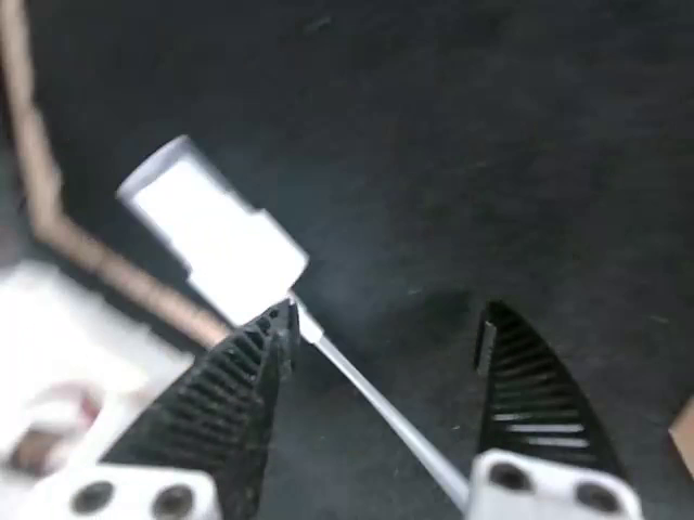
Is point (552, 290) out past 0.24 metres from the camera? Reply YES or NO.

NO

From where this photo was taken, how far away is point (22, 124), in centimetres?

That's 12.3 centimetres.

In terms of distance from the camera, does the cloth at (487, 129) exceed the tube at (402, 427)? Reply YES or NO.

NO

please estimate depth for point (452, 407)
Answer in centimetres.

Close to 15.0 centimetres.

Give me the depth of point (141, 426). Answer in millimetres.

Somewhere near 87 millimetres.

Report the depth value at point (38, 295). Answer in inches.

Somewhere near 5.8 inches.

